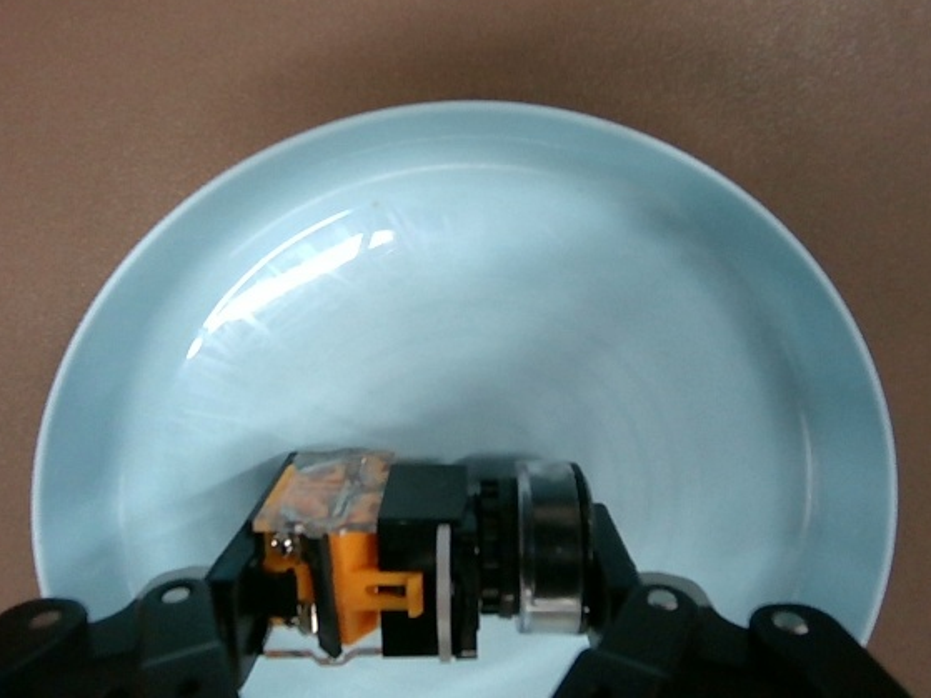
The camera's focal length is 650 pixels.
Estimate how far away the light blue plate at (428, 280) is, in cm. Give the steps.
Real size ≈ 16.6 cm
Opposite edges: (68, 352), (877, 376)
Size in pixels = √((877 - 68)² + (376 - 352)²) = 809 px
Depth = focal length × real size / size in pixels = 650 × 16.6 / 809 = 13.3 cm
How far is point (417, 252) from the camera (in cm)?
13.6
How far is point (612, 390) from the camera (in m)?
0.14
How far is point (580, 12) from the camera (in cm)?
13.7
